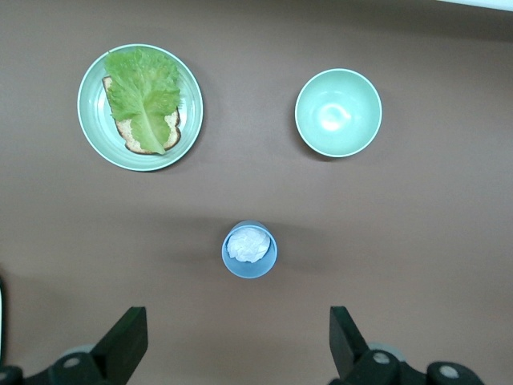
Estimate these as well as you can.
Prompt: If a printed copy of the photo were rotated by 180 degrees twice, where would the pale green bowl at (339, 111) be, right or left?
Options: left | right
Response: right

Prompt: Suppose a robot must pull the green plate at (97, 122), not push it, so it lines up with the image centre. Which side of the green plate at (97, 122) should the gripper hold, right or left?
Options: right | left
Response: right

